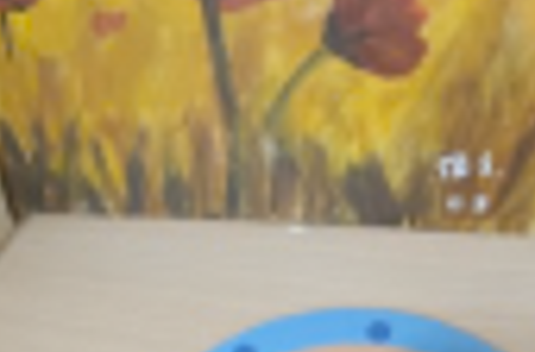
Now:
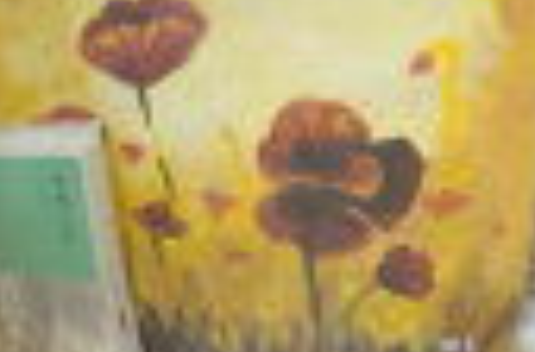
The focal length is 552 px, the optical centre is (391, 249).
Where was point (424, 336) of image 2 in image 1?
[410, 147]
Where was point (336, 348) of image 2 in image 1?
[265, 172]
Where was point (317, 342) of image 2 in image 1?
[233, 162]
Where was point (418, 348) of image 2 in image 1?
[400, 171]
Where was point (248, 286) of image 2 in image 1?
[124, 71]
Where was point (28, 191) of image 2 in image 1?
out of view
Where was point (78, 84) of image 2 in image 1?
out of view
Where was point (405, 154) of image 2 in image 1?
out of view
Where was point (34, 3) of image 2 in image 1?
out of view
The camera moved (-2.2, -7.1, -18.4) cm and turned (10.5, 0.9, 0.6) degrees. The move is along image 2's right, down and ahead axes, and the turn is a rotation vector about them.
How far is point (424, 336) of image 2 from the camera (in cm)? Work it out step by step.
Match in image 1: (410, 147)
Lens distortion: small
Without the rotation = (410, 147) rotated by (-10.5, -0.9, -0.6) degrees = (401, 249)
Parallax in y = 249 - 336 = -87 px
Pixels from centre = 249 - 249 = 0 px
Depth = (focal length * move down - pixels from centre * move ahead) / parallax = (552 * (-7.1) - 0 * (-18.4)) / (-87) = (-3919.2 - 0) / (-87) = -3919.2 / (-87) = 45.0 cm
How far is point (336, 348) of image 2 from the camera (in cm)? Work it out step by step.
Match in image 1: (265, 172)
Lens distortion: small
Without the rotation = (265, 172) rotated by (-10.5, -0.9, -0.6) degrees = (257, 275)
Parallax in x = 257 - 336 = -79 px
Pixels from centre = 257 - 391 = -134 px
Depth = (focal length * move right - pixels from centre * move ahead) / parallax = (552 * (-2.2) - (-134) * (-18.4)) / (-79) = (-1214.4 - 2465.6) / (-79) = -3680 / (-79) = 46.6 cm
